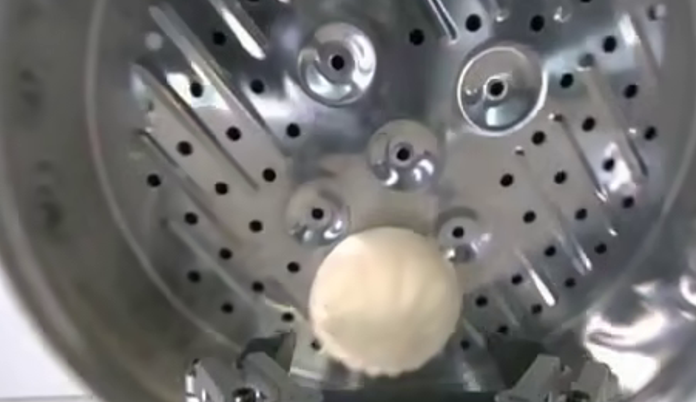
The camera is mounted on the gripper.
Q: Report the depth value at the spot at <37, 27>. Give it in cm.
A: 17.9 cm from the camera.
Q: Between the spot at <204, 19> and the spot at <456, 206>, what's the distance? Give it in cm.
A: 14.2 cm
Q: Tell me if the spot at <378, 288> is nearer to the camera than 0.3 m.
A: Yes
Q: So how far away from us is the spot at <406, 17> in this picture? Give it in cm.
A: I'd estimate 22.0 cm.
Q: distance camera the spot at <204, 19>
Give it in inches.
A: Maybe 8.6 in.
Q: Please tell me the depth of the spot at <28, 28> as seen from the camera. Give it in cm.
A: Estimated at 17.3 cm.
